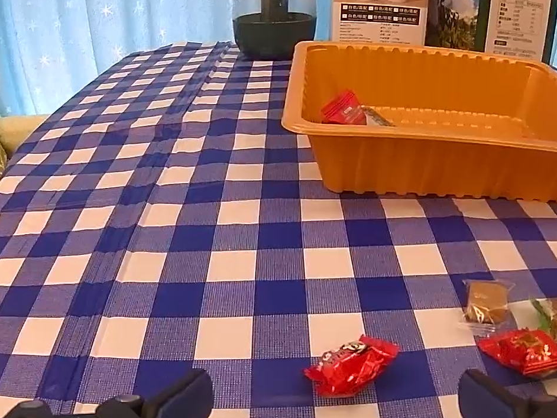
**Question:** How wide does the red candy measure (cm)?
**Answer:** 2.1

**Question:** I want to know how far the red candy is from the camera. [cm]
**Answer:** 18.5

